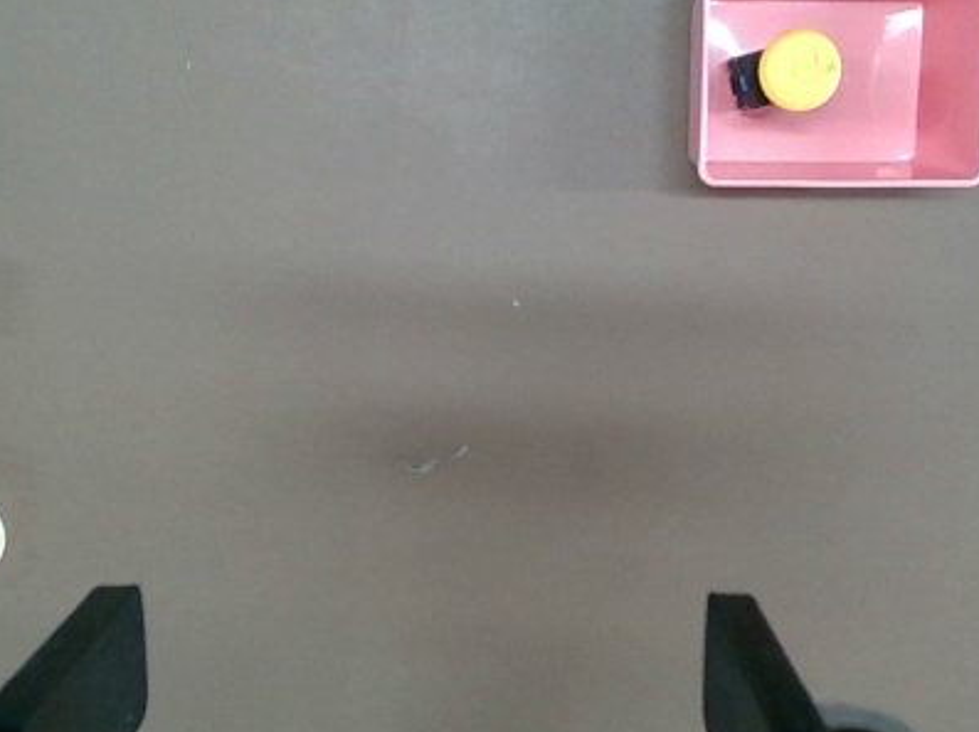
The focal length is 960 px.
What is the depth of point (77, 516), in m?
0.579
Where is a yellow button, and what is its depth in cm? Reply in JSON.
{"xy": [800, 67], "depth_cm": 45.2}
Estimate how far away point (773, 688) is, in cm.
11.9
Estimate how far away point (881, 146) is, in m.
0.538
